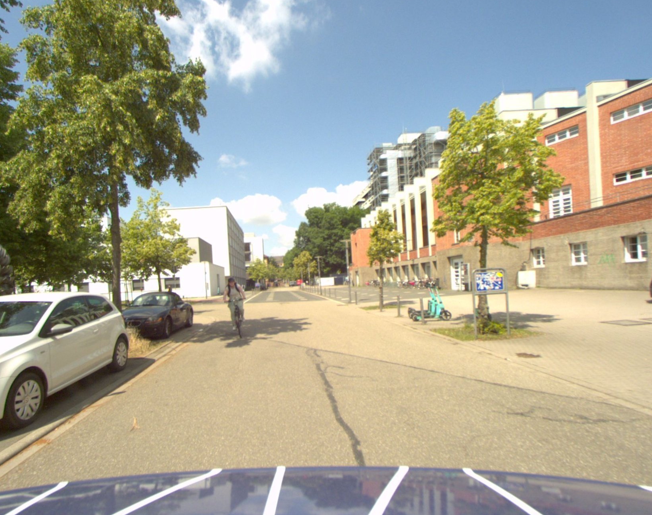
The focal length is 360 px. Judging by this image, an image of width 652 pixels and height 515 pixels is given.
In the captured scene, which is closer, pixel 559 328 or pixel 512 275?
pixel 559 328

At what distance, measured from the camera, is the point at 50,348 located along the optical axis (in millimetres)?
3953

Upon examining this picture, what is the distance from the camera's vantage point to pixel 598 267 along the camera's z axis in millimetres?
19808

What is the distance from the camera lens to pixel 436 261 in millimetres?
36044

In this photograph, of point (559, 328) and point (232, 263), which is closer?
point (559, 328)

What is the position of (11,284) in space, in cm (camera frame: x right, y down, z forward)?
(-1025, 85, 1055)

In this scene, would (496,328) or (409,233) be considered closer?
(496,328)

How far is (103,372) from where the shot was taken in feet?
17.3

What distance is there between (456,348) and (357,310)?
1046cm

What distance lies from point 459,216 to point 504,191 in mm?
1098

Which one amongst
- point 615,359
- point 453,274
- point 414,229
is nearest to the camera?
point 615,359

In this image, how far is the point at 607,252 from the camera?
19384 millimetres

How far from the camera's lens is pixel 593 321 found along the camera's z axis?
11.2m

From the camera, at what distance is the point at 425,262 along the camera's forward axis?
38501 millimetres

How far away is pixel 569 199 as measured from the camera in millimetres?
24335

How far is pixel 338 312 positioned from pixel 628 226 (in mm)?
13482

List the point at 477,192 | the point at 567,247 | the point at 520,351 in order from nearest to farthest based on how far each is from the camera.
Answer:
the point at 520,351 → the point at 477,192 → the point at 567,247

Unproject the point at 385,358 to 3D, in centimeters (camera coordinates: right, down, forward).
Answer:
(116, 210, 757)

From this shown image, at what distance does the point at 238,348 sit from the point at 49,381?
4915 millimetres

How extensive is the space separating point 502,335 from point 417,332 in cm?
226

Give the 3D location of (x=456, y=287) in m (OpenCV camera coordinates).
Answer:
(9.48, 2.36, 28.57)

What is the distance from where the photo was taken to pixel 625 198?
21989 mm

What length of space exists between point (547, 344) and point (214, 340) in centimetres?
814
